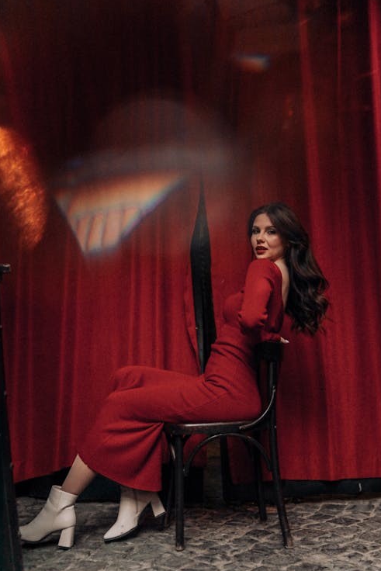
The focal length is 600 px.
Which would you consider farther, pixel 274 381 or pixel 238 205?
pixel 238 205

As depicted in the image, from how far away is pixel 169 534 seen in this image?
8.76 ft

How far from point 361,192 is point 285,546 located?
1.87 meters

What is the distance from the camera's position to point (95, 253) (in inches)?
129

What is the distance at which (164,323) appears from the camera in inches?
127

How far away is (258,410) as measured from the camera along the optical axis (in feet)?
8.42

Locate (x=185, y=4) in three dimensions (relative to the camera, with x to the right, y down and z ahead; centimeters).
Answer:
(-3, -156, 332)

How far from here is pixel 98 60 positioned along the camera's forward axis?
333 centimetres

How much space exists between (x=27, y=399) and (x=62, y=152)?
4.48 feet

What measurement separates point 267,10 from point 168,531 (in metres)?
2.75

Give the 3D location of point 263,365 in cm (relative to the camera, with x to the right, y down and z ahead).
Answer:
(39, 43, 324)

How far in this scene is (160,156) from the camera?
327cm

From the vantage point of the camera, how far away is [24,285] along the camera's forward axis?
3264mm

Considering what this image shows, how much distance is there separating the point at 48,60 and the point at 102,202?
33.2 inches

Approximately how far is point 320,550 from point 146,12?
2841 millimetres

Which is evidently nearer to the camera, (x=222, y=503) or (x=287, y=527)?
(x=287, y=527)

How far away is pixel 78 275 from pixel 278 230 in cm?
116

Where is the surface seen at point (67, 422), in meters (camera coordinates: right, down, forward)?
(-0.67, 0.74, 3.24)

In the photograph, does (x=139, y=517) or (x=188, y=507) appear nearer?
(x=139, y=517)

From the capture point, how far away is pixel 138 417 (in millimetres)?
2496

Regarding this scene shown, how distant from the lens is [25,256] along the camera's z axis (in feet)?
10.7
